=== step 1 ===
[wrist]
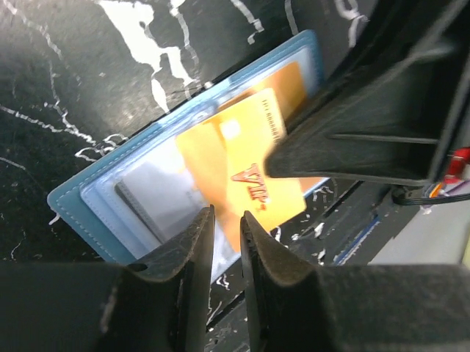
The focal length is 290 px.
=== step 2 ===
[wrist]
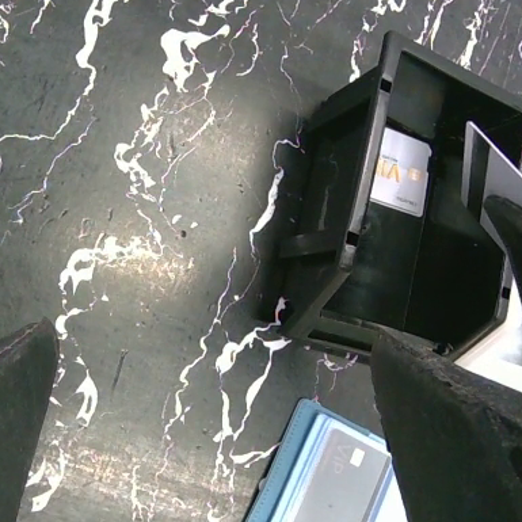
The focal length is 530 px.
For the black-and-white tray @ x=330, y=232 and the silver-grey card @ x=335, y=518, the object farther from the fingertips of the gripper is the silver-grey card.
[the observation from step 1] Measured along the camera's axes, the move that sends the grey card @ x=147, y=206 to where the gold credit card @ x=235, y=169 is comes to 4.1 cm right, 1.8 cm up and 1.7 cm forward.
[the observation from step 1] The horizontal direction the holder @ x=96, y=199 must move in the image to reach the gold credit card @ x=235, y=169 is right.
